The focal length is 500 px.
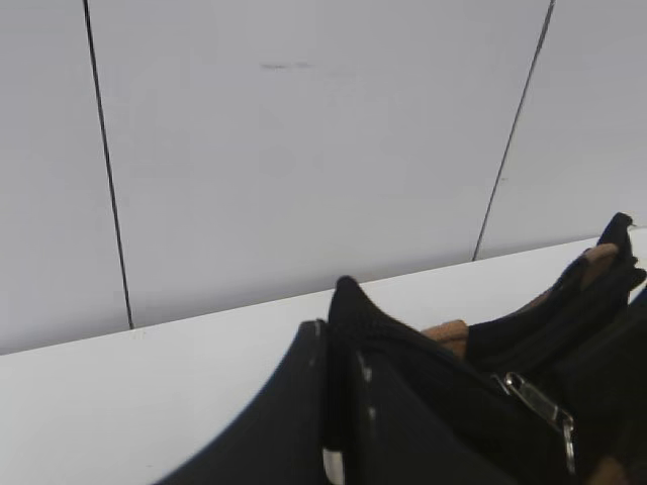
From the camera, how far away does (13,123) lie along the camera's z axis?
1.118 feet

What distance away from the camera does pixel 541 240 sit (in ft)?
2.09

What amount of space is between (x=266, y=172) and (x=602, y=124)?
39.0cm

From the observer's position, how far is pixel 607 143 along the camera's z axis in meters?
0.58

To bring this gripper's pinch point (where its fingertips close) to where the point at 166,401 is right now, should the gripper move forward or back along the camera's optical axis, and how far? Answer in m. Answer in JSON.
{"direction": "forward", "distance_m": 0.249}

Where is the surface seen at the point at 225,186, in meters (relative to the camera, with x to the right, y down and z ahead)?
(-0.084, -0.034, 0.425)

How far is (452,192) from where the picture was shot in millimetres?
534

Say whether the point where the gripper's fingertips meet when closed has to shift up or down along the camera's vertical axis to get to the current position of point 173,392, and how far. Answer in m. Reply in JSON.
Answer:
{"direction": "down", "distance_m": 0.094}

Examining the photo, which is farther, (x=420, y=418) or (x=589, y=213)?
(x=589, y=213)

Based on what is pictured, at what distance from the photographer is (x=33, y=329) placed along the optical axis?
16.34 inches

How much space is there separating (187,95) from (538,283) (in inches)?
16.43

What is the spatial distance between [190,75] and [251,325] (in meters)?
0.22

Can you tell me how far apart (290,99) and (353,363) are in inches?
13.38

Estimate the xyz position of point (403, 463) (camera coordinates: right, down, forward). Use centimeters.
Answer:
(1.0, 3.0, 6.4)

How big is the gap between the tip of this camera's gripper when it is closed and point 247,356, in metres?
0.31

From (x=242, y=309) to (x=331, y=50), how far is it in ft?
0.79

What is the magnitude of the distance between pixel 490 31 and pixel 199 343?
14.54 inches

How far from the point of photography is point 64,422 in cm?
34.6

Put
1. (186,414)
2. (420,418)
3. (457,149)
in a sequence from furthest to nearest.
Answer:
(457,149), (186,414), (420,418)

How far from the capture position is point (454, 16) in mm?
421

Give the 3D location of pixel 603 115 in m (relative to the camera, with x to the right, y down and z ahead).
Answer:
(0.308, -0.122, 0.554)

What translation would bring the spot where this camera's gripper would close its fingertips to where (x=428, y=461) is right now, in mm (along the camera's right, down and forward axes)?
(11, -1, -55)

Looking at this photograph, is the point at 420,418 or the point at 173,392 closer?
the point at 420,418

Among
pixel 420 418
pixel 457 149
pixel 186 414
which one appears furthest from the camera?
pixel 457 149

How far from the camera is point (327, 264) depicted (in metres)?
0.52

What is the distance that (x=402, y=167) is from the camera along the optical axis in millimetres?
490
